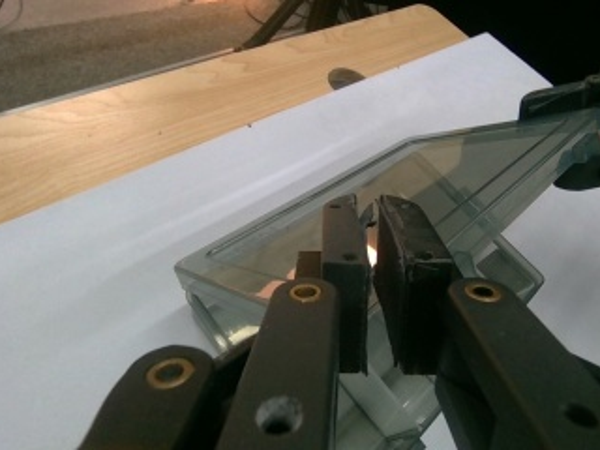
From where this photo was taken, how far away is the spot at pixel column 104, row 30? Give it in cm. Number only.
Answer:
135.8
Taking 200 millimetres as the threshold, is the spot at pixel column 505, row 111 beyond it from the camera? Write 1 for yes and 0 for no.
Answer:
1
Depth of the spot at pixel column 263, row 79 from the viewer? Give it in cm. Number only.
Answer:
40.3
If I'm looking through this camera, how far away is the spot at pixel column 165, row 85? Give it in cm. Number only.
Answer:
36.8
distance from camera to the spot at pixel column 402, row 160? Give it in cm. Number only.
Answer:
28.7
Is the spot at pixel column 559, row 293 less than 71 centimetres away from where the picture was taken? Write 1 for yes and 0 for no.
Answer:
1
